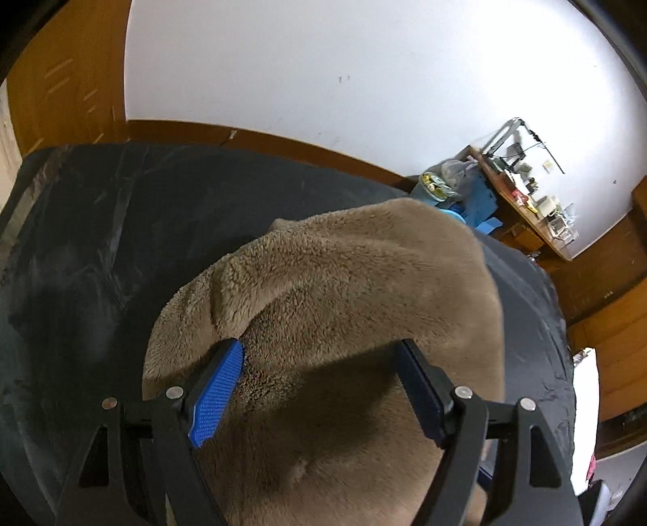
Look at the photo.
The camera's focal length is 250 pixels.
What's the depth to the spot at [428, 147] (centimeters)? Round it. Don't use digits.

one hundred thirty-eight centimetres

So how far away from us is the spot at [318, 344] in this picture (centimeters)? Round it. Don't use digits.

twelve centimetres

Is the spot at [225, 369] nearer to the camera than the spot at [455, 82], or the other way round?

the spot at [225, 369]

